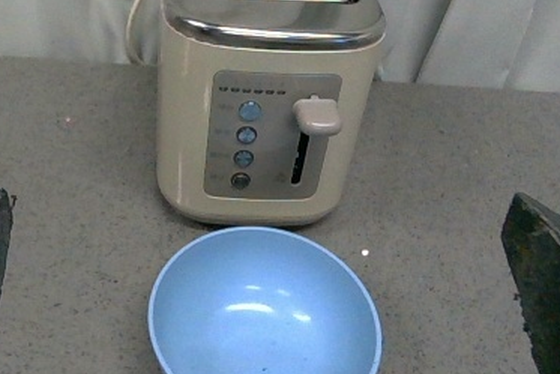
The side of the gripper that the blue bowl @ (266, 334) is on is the right.
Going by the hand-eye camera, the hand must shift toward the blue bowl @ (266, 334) down.
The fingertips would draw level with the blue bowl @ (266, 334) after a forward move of 0.189 m.
